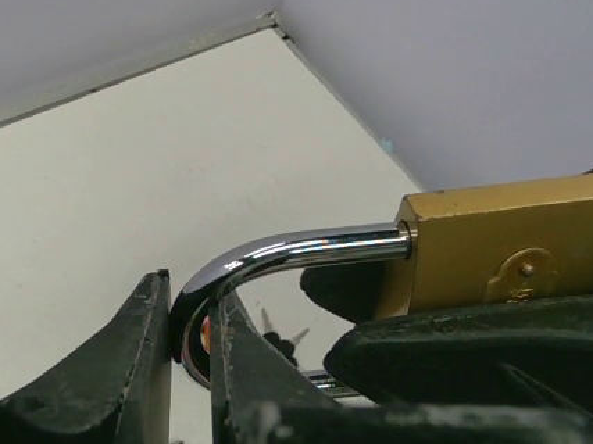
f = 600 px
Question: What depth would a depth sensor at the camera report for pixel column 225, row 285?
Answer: 13.3 cm

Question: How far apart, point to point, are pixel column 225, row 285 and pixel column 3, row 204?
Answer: 62.6 cm

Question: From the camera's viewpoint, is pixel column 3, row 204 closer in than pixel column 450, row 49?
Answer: Yes

